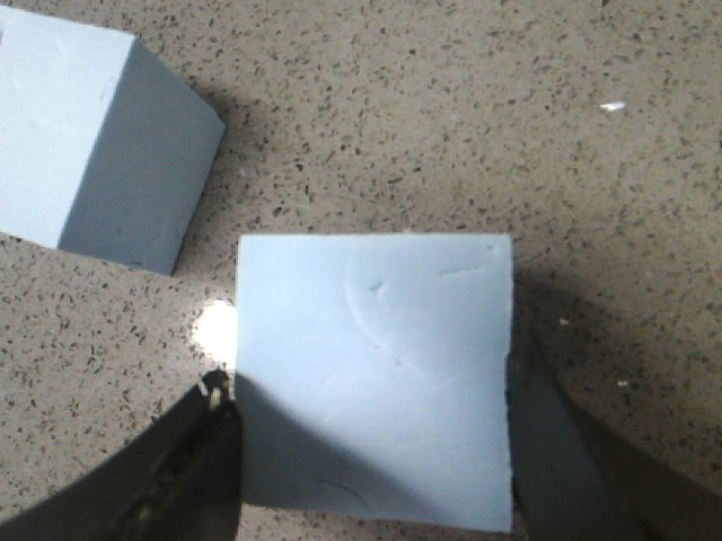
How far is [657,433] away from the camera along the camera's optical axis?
0.163 meters

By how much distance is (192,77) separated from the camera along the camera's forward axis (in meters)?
0.210

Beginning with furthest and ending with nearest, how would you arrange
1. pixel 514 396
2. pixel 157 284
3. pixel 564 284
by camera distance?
1. pixel 157 284
2. pixel 564 284
3. pixel 514 396

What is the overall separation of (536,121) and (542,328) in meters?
0.068

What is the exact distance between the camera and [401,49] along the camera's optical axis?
197 mm

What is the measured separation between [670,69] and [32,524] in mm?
202

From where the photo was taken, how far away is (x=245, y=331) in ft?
0.391

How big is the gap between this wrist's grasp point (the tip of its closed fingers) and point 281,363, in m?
0.021

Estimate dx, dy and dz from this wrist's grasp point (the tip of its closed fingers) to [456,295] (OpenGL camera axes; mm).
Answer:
(18, 24, -1)

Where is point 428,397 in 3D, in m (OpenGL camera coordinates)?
(0.015, -0.029, -0.114)

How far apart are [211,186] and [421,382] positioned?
0.395ft

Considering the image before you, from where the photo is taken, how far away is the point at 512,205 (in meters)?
0.181

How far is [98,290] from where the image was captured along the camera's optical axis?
0.202 m

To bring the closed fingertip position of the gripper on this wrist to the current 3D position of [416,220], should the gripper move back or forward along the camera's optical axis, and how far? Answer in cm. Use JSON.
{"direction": "forward", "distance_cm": 6.9}

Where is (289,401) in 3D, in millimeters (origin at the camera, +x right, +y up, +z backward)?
(-14, -30, -116)

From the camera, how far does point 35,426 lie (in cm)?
19.7

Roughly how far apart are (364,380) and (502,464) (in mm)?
32

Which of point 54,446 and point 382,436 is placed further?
point 54,446

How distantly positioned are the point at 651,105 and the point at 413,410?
0.132 meters

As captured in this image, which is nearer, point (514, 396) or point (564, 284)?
point (514, 396)

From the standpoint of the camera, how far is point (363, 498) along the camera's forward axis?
0.113 metres

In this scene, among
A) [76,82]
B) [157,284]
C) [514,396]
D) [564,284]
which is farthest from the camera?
[157,284]

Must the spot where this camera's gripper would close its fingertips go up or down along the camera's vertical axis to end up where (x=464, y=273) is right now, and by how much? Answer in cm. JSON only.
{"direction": "up", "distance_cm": 2.9}

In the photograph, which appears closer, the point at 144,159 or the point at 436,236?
the point at 436,236

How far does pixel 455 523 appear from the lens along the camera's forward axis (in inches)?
4.36

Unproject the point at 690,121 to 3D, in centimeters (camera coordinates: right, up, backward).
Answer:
(10.5, 4.3, -17.6)

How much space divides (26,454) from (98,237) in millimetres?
95
